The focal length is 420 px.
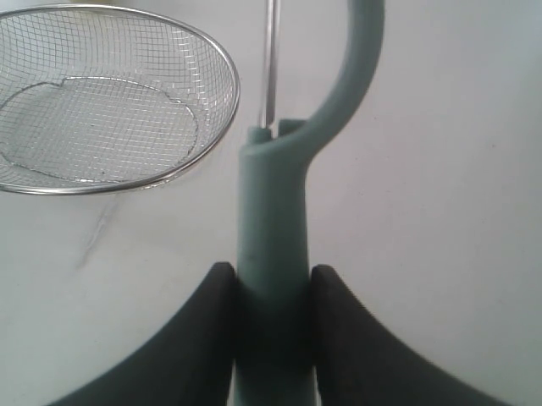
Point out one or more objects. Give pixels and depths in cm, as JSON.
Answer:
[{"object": "peeler", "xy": [271, 194], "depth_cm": 11.4}]

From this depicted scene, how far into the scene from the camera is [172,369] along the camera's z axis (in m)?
0.069

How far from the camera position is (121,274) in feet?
1.136

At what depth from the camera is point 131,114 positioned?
427 mm

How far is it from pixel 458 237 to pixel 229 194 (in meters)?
0.201

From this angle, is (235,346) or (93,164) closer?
(235,346)

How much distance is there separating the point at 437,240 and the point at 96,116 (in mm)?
346

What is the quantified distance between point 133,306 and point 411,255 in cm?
22.9

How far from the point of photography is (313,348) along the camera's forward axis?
0.353 feet

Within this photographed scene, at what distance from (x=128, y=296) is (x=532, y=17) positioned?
0.528 metres

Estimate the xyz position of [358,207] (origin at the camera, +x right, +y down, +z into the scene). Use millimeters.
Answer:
(79, 20, 371)

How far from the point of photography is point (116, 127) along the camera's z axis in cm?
41.9

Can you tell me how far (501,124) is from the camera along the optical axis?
0.412 metres

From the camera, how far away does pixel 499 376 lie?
0.301 meters

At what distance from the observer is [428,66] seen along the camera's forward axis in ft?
1.486

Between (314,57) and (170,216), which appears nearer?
(170,216)

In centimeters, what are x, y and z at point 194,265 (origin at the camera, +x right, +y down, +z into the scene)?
(-6.3, 6.7, 34.8)

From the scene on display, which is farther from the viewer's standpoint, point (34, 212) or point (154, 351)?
point (34, 212)
